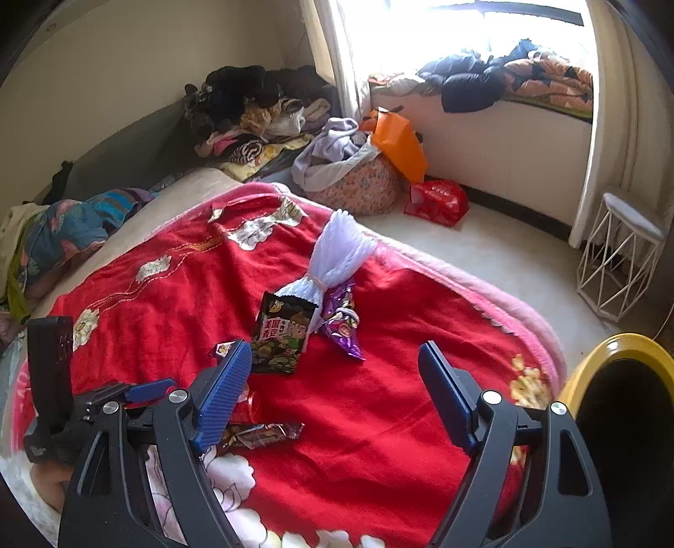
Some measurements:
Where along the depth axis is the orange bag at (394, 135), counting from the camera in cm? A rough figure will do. 118 centimeters.
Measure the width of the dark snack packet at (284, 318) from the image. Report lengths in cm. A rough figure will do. 4 centimeters.
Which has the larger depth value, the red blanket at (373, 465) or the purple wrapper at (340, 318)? The purple wrapper.
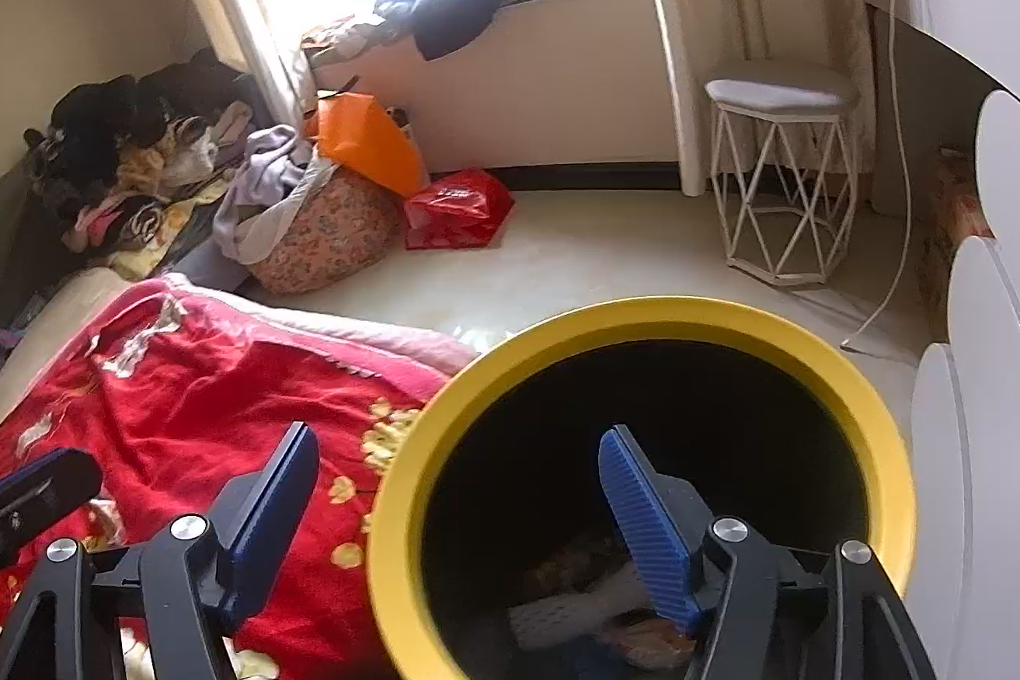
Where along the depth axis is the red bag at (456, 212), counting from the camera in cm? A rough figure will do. 146 centimeters.
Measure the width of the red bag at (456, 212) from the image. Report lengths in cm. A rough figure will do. 35 centimeters.
